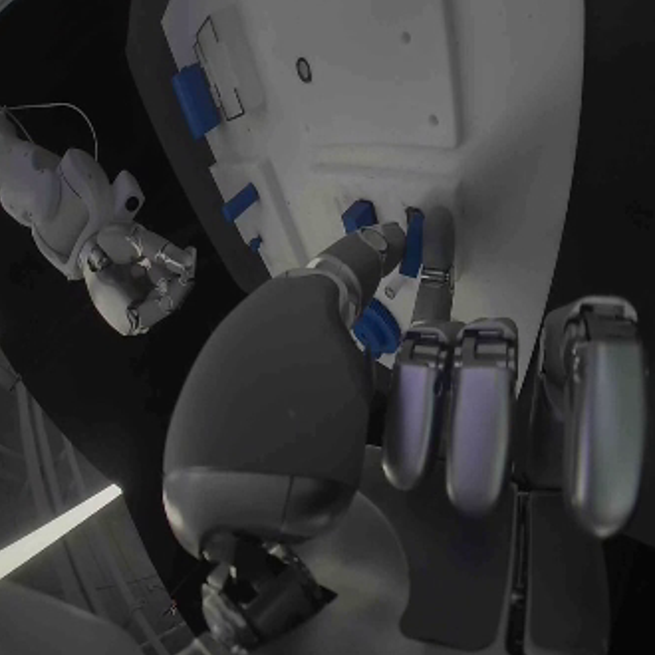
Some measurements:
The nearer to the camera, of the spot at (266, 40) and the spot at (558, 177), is the spot at (558, 177).
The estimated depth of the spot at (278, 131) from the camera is 19.1 cm.
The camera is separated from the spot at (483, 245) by 12.3 cm.
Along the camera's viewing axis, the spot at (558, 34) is 4.4 cm out.
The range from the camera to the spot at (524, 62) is 5.9 cm.
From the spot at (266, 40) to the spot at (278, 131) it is 6.0 cm.
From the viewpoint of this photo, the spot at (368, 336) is 25.0 cm away.
